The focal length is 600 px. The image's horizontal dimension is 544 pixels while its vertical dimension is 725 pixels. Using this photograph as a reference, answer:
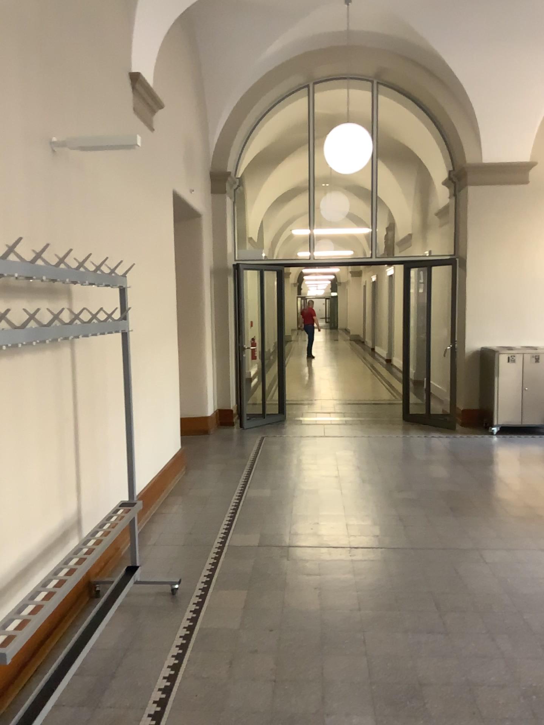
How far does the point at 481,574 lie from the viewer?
342 centimetres

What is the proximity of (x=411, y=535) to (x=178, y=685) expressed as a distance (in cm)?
203

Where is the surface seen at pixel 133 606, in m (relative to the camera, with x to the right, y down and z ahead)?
(-0.72, 1.31, 3.12)

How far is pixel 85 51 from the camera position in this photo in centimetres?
334

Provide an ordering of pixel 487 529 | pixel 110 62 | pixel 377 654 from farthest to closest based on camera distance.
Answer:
pixel 487 529
pixel 110 62
pixel 377 654

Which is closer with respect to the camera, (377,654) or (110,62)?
(377,654)

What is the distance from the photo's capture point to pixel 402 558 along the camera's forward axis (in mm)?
3672

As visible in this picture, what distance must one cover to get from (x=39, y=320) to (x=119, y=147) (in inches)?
44.7

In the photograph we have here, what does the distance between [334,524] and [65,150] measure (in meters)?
2.96

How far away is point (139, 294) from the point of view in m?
4.48

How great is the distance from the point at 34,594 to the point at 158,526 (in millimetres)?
2119

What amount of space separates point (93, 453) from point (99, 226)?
1348 millimetres

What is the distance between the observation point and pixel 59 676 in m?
2.40

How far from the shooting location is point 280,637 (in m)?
2.84

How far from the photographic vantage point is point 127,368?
3814mm

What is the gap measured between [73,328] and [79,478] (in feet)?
3.53

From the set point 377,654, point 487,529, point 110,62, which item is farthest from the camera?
point 487,529

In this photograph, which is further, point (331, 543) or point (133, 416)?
point (133, 416)

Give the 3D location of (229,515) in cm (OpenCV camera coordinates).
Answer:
(-31, 120, 446)

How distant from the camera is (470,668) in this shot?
257cm

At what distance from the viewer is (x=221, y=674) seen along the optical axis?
257cm

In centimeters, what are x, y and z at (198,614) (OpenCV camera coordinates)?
(-37, 133, 305)

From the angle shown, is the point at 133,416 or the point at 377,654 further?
the point at 133,416
